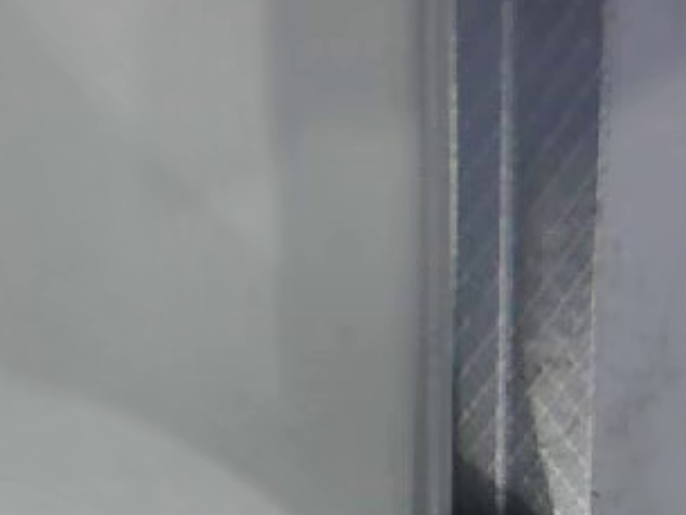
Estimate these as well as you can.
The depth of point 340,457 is 0.122 m.
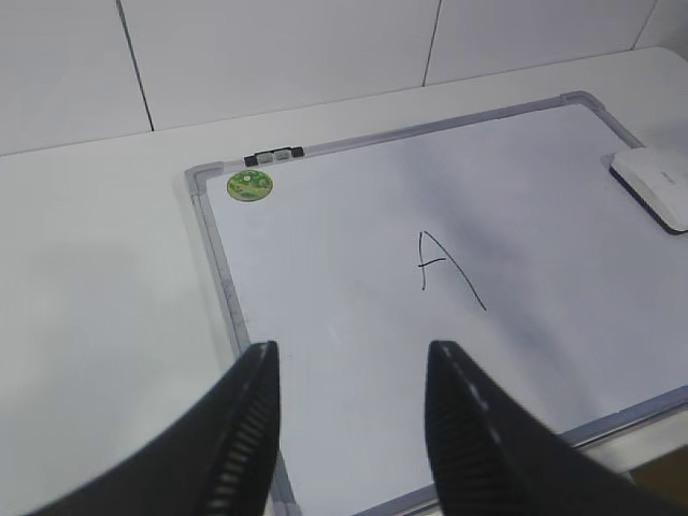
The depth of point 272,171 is 0.669 m.
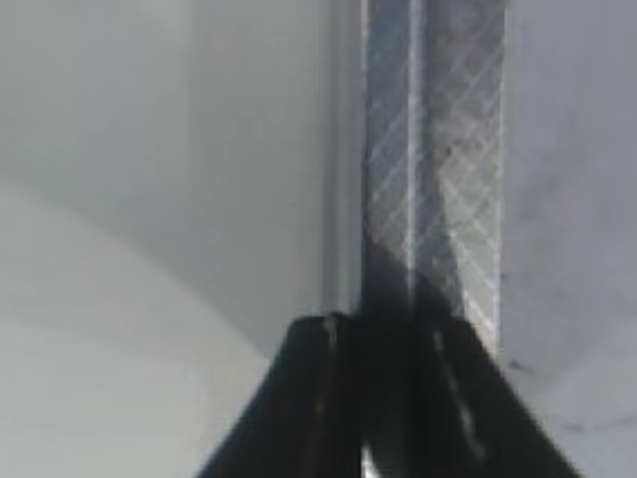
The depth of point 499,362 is 0.127 m.
